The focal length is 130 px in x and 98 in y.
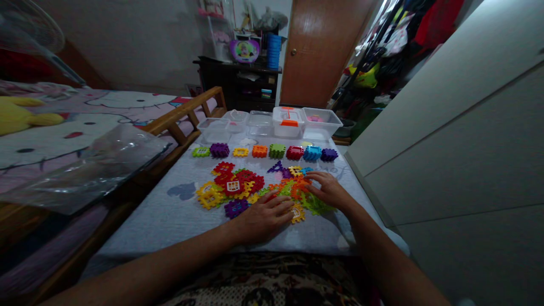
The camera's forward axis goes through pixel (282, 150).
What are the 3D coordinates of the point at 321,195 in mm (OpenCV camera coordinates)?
(92, 142, 314)

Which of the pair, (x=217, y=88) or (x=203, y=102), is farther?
(x=217, y=88)

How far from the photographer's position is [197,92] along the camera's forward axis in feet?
7.195

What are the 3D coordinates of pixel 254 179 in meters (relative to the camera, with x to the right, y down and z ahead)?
(-0.086, 0.112, 0.395)

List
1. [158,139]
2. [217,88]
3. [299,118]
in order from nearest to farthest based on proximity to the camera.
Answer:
[158,139], [299,118], [217,88]

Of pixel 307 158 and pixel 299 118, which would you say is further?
pixel 299 118

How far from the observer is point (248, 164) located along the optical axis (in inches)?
18.07

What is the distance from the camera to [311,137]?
2.098 ft

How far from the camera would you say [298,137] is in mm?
629

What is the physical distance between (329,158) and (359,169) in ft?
2.559

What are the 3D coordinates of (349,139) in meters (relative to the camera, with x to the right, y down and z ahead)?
(0.751, -0.170, 1.506)

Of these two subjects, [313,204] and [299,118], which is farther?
[299,118]

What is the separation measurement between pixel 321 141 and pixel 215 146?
0.450 metres

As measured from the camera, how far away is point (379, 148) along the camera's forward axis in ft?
2.889

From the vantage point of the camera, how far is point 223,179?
1.225ft

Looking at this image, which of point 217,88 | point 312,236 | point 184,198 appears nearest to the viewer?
point 312,236

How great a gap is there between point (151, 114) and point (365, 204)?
1.589 metres

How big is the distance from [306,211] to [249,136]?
0.447 meters

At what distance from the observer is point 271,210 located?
0.276 meters

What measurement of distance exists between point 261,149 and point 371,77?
1.650 metres

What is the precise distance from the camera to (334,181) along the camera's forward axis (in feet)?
1.080

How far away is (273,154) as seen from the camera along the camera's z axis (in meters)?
0.481

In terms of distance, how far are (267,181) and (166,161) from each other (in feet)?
1.466
